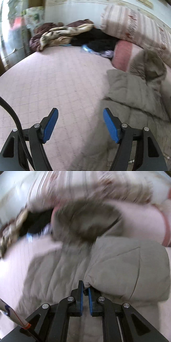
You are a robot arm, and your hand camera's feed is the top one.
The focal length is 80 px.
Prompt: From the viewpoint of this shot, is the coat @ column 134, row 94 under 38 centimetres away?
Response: Yes

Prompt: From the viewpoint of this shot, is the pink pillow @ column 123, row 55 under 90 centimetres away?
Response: Yes

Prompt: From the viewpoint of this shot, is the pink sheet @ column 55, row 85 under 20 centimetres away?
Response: No

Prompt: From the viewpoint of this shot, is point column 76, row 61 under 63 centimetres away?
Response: Yes

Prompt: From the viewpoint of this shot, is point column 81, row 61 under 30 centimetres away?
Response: No

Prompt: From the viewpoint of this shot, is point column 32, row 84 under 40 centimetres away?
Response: Yes

